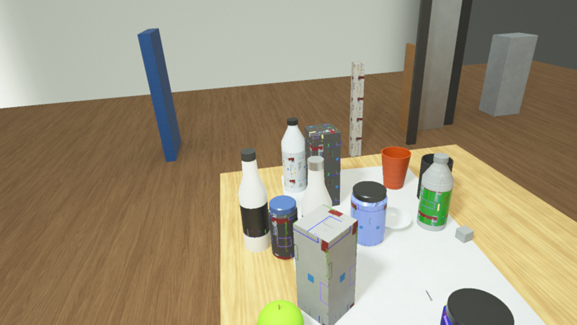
Need to know how much deeper the bottle at pixel [293, 158] is than the jar at pixel [369, 211].
About 218 mm
Can you see whether the surface at [61, 218] or the cup at pixel [395, 166] is farther from the camera?
The surface at [61, 218]
Which is closer to where the photo was taken from, the surface at [405, 165] or the surface at [351, 103]?
The surface at [405, 165]
